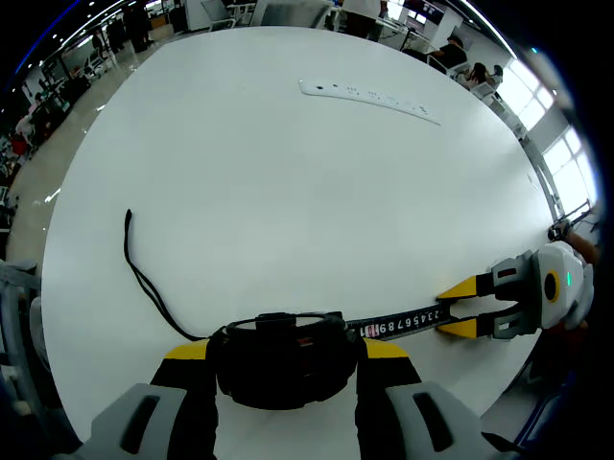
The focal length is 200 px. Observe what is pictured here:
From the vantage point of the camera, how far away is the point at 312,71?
287mm

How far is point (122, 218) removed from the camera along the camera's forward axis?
0.18 metres

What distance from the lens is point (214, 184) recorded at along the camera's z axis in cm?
20.2

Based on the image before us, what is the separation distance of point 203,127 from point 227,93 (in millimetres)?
90

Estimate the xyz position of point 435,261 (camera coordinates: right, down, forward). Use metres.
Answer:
(0.168, 0.022, 0.196)

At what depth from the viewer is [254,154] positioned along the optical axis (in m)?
0.21

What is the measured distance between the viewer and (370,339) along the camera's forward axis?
101 mm

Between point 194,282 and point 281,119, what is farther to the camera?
point 281,119

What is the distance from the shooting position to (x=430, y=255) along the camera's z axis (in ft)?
0.65

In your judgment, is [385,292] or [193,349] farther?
[385,292]

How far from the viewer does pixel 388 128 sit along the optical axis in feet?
0.82

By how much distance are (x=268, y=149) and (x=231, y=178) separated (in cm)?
5.6

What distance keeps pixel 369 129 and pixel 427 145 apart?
11.2cm

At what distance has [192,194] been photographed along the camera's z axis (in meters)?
0.20

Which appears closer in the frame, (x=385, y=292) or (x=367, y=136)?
(x=385, y=292)

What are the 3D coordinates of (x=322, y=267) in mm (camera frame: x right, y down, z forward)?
(27, 24, 185)

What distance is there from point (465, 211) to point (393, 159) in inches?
5.65

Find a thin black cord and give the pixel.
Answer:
(144,278)
